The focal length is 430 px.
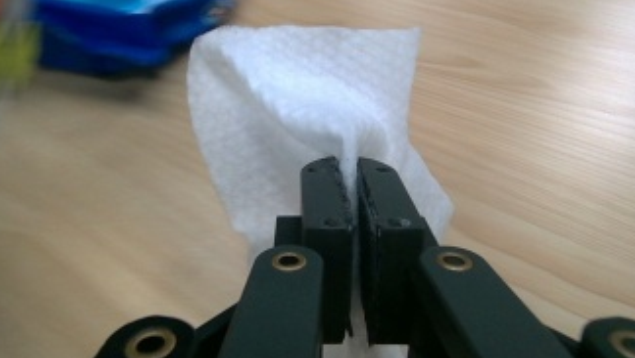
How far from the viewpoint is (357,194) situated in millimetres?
98

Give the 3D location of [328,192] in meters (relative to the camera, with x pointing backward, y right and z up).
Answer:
(-0.089, 0.002, -0.003)

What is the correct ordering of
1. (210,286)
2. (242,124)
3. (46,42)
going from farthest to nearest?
(46,42) > (210,286) > (242,124)

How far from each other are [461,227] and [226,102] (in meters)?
0.109

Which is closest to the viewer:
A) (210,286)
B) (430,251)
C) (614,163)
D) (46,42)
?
(430,251)

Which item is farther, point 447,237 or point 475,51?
point 475,51

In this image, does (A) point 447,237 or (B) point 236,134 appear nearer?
(B) point 236,134

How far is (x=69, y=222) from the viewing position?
0.631 ft

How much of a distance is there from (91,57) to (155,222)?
11.2 cm

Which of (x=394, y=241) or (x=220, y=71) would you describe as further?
(x=220, y=71)

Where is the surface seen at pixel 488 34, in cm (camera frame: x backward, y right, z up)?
(-26.5, 10.7, 9.1)

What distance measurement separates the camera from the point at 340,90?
0.133 metres

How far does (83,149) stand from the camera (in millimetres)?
220

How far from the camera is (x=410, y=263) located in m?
0.075

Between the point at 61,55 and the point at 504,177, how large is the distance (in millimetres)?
249

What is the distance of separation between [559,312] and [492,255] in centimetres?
3.0

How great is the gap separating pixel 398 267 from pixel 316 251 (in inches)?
0.58

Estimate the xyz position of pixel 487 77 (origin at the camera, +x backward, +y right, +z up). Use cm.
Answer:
(-23.9, 9.5, 5.8)

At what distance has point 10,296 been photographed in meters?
0.171

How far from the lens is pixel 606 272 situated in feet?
0.541

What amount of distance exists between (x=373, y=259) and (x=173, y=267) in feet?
0.402

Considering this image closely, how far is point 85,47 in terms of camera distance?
0.226 m

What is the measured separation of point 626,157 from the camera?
19.9cm
